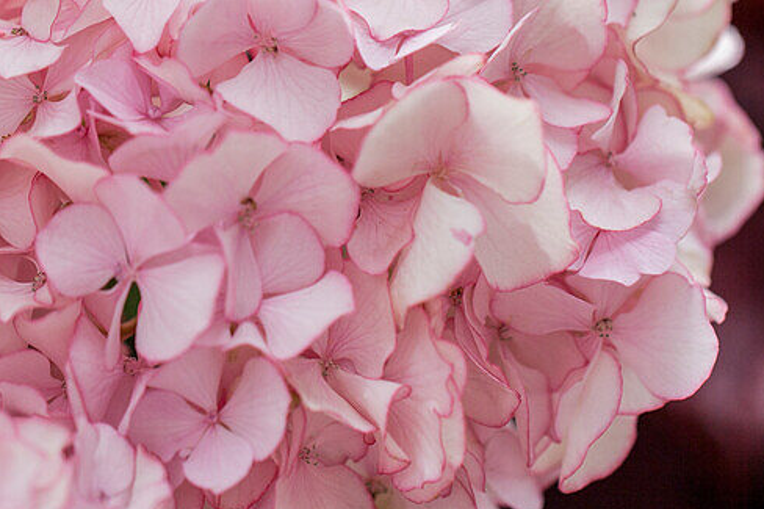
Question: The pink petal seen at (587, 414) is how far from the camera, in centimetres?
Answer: Close to 35.3 centimetres.

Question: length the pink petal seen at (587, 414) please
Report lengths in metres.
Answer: That's around 0.023 metres.

